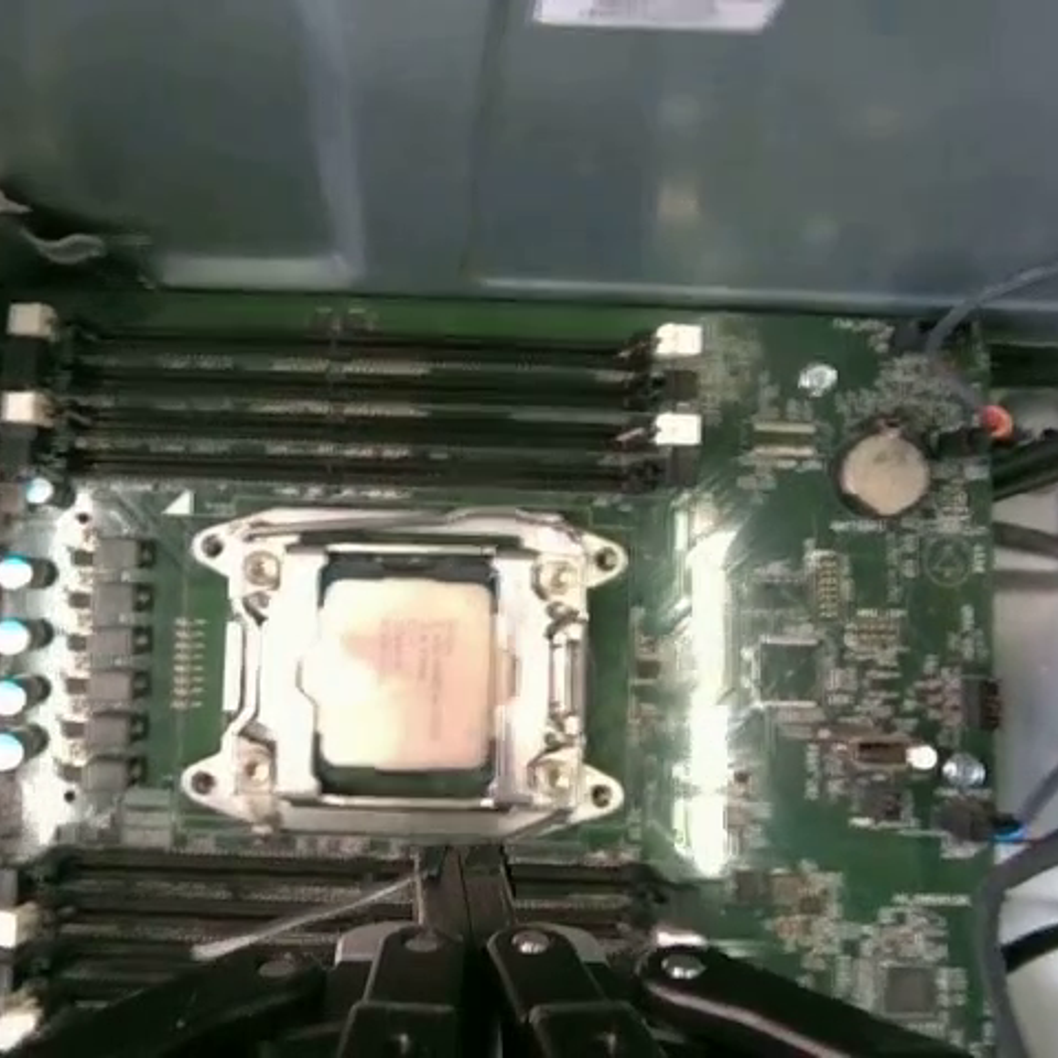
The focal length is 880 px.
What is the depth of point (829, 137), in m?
0.140
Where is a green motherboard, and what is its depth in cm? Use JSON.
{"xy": [785, 664], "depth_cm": 21.0}
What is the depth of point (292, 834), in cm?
20.4
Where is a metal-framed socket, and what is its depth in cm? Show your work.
Pixel: (552, 664)
Edges: (400, 837), (406, 513)
Span in pixels = √((406 − 400)² + (837 − 513)²) = 324 px
Physical span ≈ 7.6 cm
Depth = focal length × physical span ÷ span in pixels = 880 × 7.6 ÷ 324 = 20.6 cm
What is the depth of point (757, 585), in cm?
21.1
